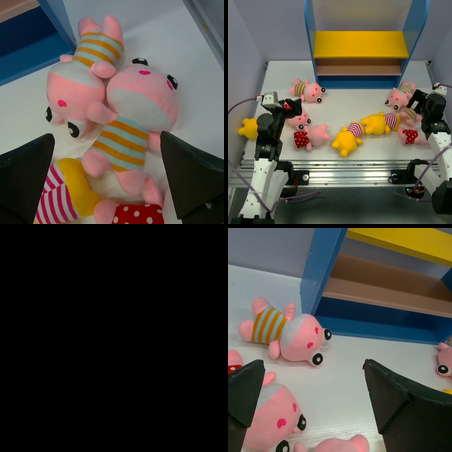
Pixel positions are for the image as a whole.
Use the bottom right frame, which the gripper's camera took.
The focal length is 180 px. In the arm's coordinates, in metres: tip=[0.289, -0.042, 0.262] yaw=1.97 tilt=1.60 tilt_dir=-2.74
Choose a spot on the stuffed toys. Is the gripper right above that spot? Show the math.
Stuffed toys: pixel (287, 333)
Going straight down, the gripper lands at: (284, 426)
Gap right in the image ≈ -0.017 m
Gap up in the image ≈ 0.185 m
Image right, in the arm's axes = (cos(yaw), sin(yaw)) = (cos(1.97), sin(1.97)) = (-0.389, 0.921)
Image up, in the arm's axes = (-sin(yaw), cos(yaw)) = (-0.921, -0.389)
Move = gap right × image right + gap up × image up = -0.017 × (-0.389, 0.921) + 0.185 × (-0.921, -0.389) = (-0.164, -0.088) m
Target = tip + move = (0.289, -0.042) + (-0.164, -0.088) = (0.125, -0.130) m
Distance to move = √((-0.164)² + (-0.088)²) = 0.186 m
Lined up (within 0.02 m)? 0.186 ≥ 0.02, so no
